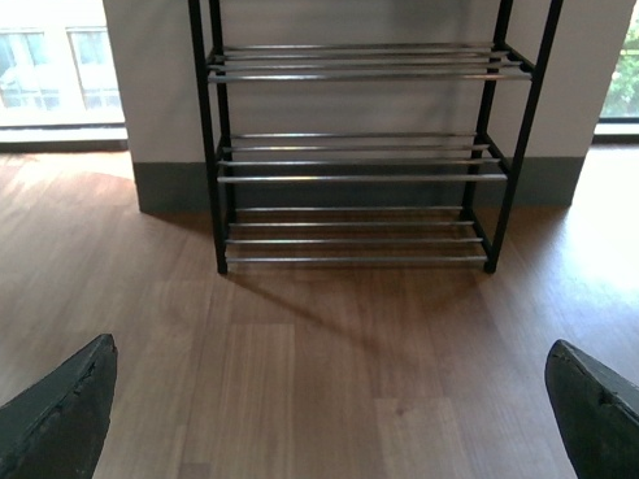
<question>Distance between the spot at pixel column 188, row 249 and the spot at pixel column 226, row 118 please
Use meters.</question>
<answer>0.27 meters</answer>
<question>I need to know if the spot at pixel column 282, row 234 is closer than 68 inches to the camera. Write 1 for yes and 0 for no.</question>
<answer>1</answer>
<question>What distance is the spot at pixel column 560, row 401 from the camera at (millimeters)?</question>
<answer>Its depth is about 100 millimeters.</answer>
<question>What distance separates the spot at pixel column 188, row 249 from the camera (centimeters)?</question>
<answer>That's 99 centimeters.</answer>
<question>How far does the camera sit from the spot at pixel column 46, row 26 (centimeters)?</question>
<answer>Looks like 126 centimeters.</answer>
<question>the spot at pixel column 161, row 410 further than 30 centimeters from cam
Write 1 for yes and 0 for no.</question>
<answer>1</answer>
